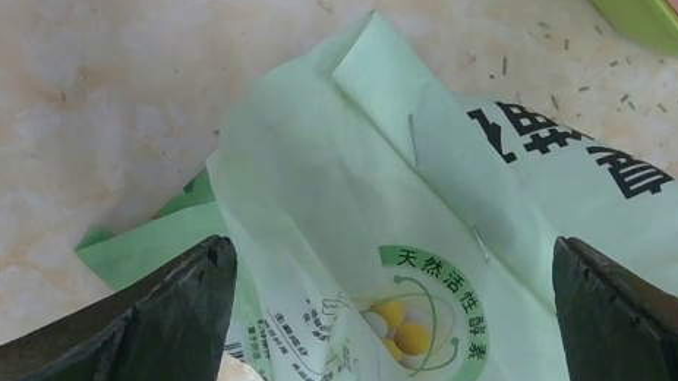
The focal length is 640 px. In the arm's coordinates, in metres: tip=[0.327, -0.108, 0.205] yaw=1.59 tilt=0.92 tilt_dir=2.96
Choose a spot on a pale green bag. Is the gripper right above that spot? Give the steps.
Pale green bag: at (419, 342)
Where the gripper would land: (376, 248)
Error right in the picture ≈ 0.012 m
Error up in the picture ≈ -0.025 m
Picture right, in the arm's axes = (cos(yaw), sin(yaw)) = (cos(1.59), sin(1.59)) = (-0.019, 1.000)
Picture up, in the arm's axes = (-sin(yaw), cos(yaw)) = (-1.000, -0.019)
Move = error right · picture right + error up · picture up = 0.012 · (-0.019, 1.000) + (-0.025) · (-1.000, -0.019) = (0.025, 0.012) m
New position = tip + move = (0.327, -0.108) + (0.025, 0.012) = (0.352, -0.096) m
Distance to move = √(0.025² + 0.012²) = 0.028 m
Lined up (within 0.02 m)? 0.028 ≥ 0.02, so no
